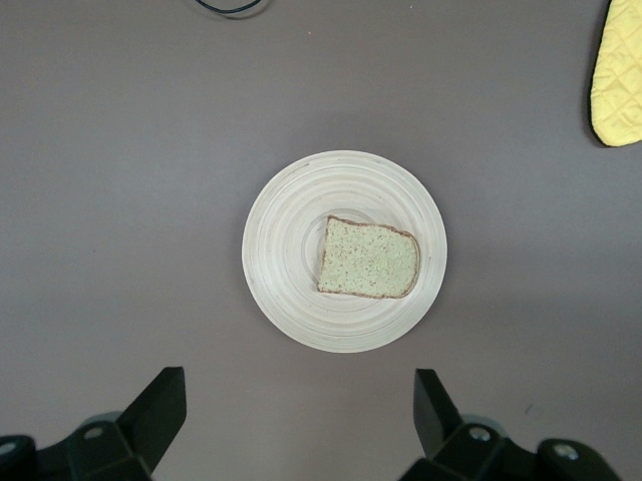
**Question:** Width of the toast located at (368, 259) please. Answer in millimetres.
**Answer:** 142

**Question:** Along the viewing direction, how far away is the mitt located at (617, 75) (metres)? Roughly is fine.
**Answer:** 0.56

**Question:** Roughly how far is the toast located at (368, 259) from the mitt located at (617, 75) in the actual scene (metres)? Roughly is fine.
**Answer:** 0.45

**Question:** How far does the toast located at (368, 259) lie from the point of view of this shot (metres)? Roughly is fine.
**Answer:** 0.58

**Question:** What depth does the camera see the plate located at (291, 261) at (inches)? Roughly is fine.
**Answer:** 24

